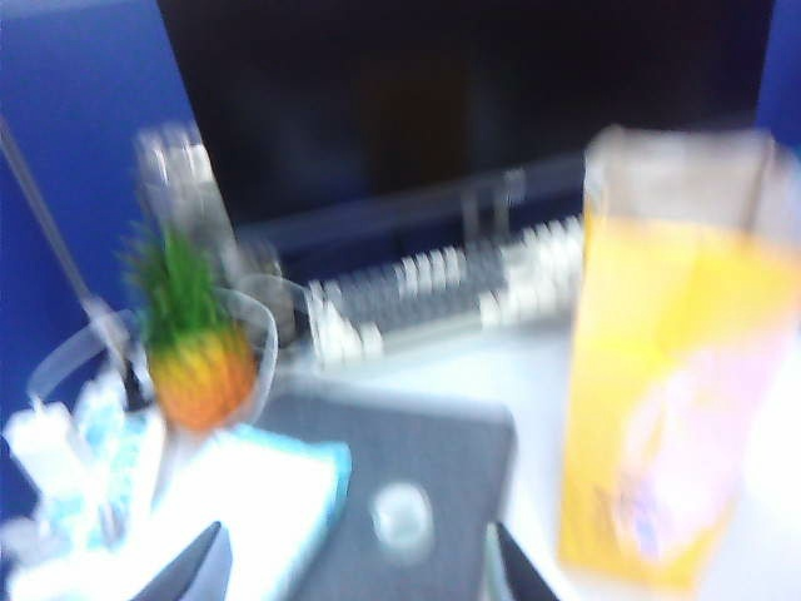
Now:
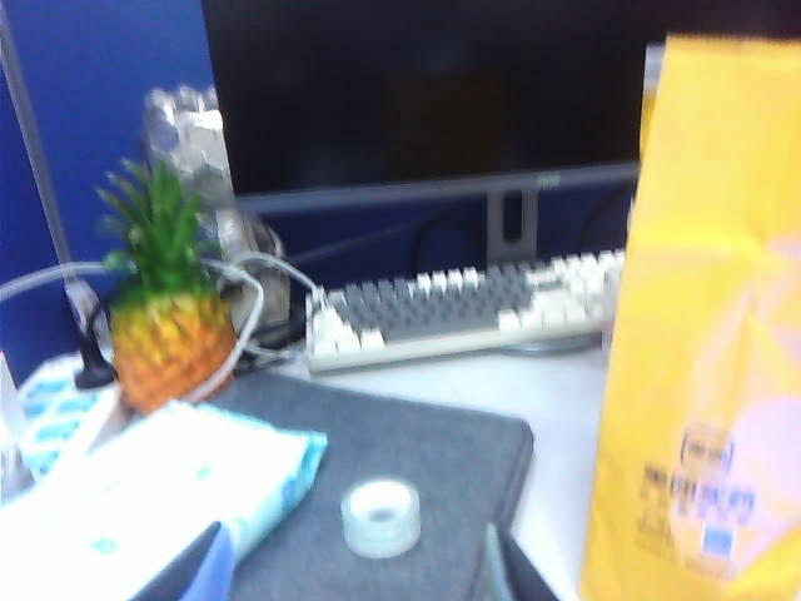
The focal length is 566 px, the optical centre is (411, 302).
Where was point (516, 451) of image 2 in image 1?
[502, 444]
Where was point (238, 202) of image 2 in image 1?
[235, 230]
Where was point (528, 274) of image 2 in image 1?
[503, 251]
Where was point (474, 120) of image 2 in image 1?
[445, 136]
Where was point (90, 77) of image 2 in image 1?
[72, 114]
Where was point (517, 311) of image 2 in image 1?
[495, 293]
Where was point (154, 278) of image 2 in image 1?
[177, 320]
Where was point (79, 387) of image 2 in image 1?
[126, 412]
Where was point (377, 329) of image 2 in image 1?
[374, 325]
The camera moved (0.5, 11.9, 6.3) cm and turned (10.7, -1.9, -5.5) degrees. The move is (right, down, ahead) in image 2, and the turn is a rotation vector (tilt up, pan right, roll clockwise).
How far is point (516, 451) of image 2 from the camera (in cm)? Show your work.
In image 1: (502, 444)
Lens distortion: small
Corrected for the turn = (502, 444) rotated by (-10.7, 1.9, 5.5) degrees = (508, 574)
Parallax in y = 574 - 451 = 123 px
Pixels from centre = 574 - 302 = 272 px
Depth = (focal length * move down - pixels from centre * move ahead) / parallax = (566 * 11.9 - 272 * 6.3) / 123 = (6735.4 - 1713.6) / 123 = 5021.8 / 123 = 40.8 cm
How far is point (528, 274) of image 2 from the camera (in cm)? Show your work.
In image 1: (503, 251)
Lens distortion: small
Corrected for the turn = (503, 251) rotated by (-10.7, 1.9, 5.5) degrees = (522, 367)
Parallax in y = 367 - 274 = 93 px
Pixels from centre = 367 - 302 = 65 px
Depth = (focal length * move down - pixels from centre * move ahead) / parallax = (566 * 11.9 - 65 * 6.3) / 93 = (6735.4 - 409.5) / 93 = 6325.9 / 93 = 68.0 cm
